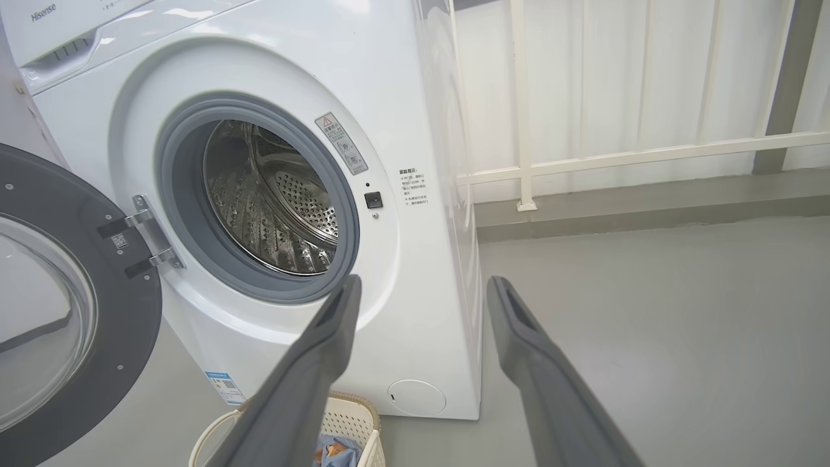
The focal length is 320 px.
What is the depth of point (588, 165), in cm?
107.4
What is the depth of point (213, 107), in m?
0.399
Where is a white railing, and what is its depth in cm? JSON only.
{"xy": [526, 170], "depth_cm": 111.4}
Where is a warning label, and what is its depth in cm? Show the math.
Pixel: (327, 122)
Edge pixels: (323, 116), (362, 171)
Apparent size = √((362 − 323)² + (171 − 116)²) = 67 px
True size ≈ 7.9 cm
Depth = focal length × true size ÷ apparent size = 320 × 7.9 ÷ 67 = 37.7 cm
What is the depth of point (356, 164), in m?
0.396
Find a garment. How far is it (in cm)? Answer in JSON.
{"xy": [335, 449], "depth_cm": 51.4}
